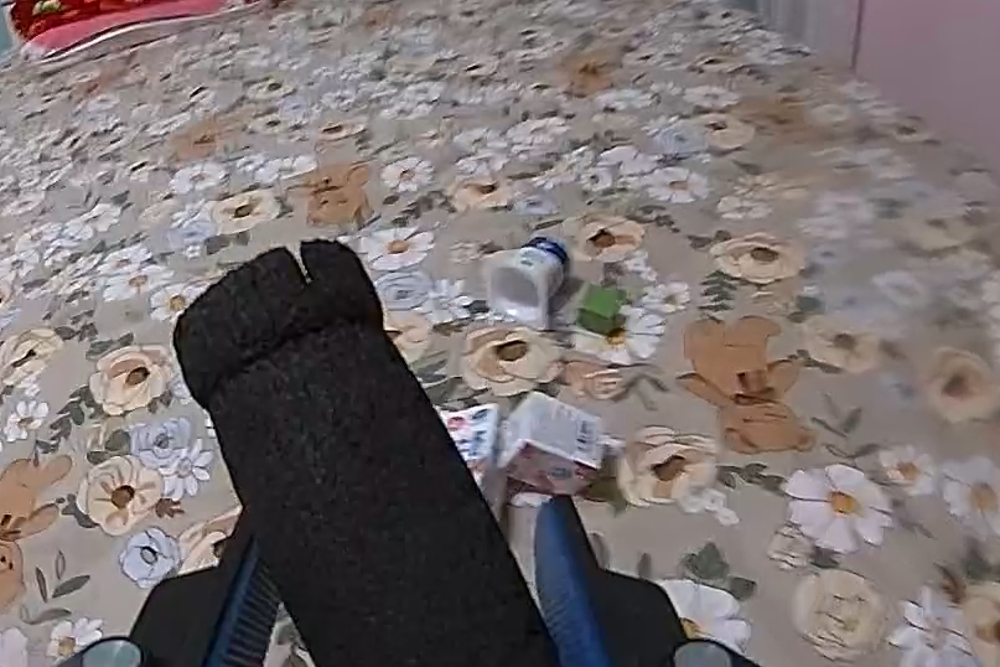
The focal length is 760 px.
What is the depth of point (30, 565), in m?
0.512
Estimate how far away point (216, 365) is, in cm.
10.3
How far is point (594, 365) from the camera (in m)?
0.616
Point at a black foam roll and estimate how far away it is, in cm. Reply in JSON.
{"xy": [372, 537], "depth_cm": 9.4}
